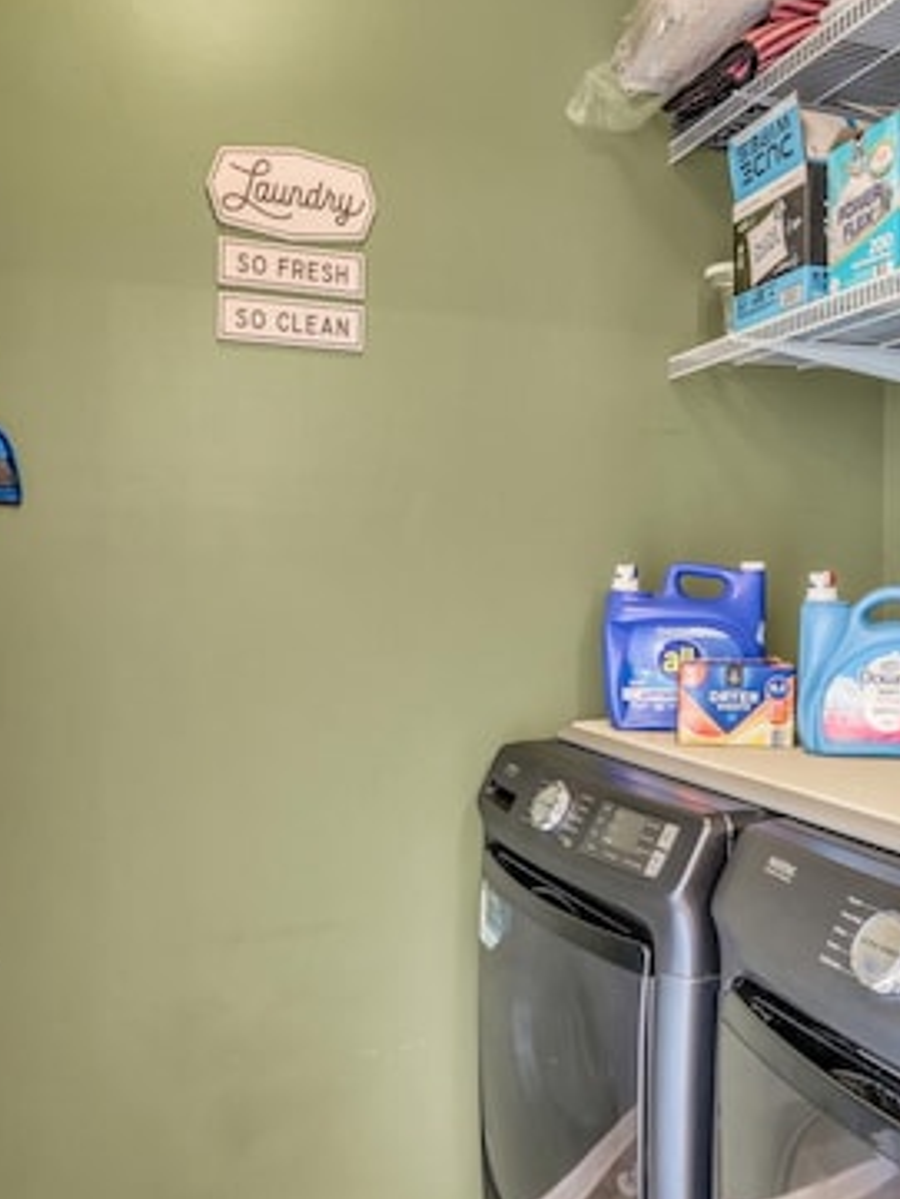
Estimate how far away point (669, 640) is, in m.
1.899
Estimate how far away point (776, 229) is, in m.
1.848
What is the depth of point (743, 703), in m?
1.737
